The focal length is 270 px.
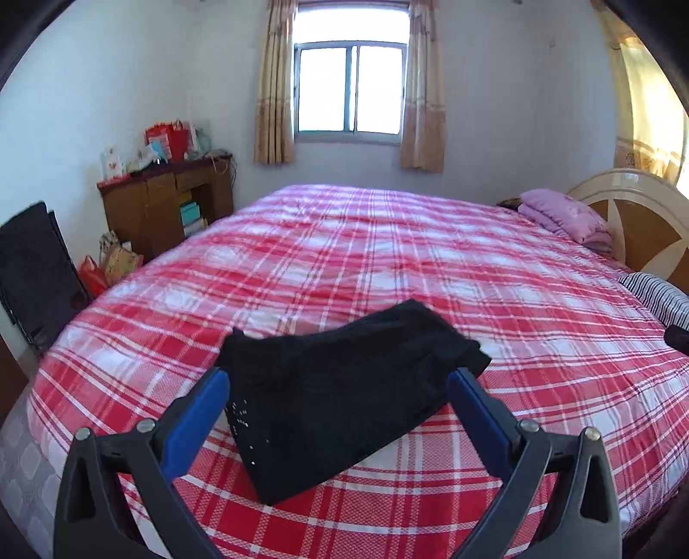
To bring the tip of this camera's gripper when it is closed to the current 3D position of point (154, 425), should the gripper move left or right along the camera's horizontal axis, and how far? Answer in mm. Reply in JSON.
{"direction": "left", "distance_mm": 60}

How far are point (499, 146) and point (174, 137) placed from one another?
276.9cm

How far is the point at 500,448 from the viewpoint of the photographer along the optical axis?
6.2 cm

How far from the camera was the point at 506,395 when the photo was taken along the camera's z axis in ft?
0.83

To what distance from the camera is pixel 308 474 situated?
0.18m

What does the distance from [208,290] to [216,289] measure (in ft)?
0.04

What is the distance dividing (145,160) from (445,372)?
213.7 cm

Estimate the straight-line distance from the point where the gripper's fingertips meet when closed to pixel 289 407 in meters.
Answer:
0.12

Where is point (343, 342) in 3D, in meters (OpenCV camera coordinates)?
(0.007, 0.053, 0.280)

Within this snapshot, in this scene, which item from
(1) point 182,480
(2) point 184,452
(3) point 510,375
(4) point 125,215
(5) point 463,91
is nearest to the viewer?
(2) point 184,452

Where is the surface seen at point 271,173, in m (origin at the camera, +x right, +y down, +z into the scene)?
(-0.593, -1.088, 2.183)

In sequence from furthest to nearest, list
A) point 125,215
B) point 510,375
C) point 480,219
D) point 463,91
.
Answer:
1. point 463,91
2. point 125,215
3. point 480,219
4. point 510,375

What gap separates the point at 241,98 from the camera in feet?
6.00

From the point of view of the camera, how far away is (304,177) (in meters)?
2.17

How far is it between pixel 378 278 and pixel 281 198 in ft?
2.51

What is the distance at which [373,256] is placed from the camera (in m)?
0.56

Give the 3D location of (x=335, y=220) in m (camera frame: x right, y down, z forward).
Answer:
(-0.003, -0.223, 0.788)

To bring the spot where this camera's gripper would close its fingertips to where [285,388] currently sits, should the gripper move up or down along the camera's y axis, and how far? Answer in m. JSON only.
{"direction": "down", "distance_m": 0.054}

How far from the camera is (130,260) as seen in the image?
1.33 meters

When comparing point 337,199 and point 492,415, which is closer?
point 492,415

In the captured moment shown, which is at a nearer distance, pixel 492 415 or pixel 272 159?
pixel 492 415

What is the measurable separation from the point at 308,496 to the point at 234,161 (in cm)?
261.2

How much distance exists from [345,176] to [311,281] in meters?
1.93

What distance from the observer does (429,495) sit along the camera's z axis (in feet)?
0.55

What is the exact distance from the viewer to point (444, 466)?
19.0cm

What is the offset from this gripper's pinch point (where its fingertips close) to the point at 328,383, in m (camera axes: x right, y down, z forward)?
(-0.008, 0.052, 0.113)

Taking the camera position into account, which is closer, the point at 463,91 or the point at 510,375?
the point at 510,375
